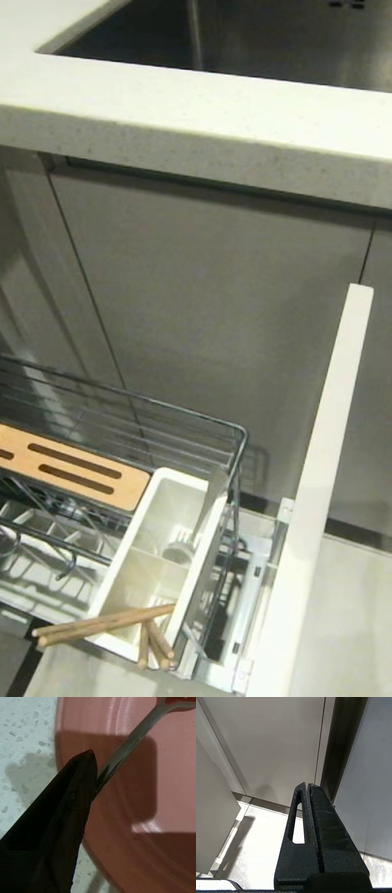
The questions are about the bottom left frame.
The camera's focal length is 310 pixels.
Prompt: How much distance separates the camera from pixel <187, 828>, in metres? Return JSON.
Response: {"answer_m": 0.154}

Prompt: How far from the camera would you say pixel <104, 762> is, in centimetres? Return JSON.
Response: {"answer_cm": 15.7}

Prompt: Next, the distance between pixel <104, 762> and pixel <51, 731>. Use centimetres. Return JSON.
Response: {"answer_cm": 3.7}

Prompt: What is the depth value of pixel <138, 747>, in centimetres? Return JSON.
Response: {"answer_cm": 15.6}

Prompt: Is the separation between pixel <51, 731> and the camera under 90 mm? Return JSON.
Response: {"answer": false}

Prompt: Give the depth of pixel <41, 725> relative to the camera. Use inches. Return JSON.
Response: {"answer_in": 6.9}

